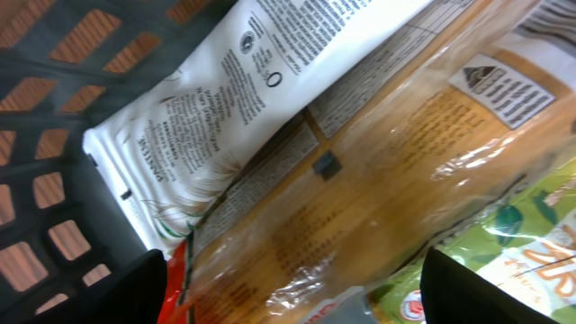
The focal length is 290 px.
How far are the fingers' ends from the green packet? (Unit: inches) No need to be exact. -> 3 in
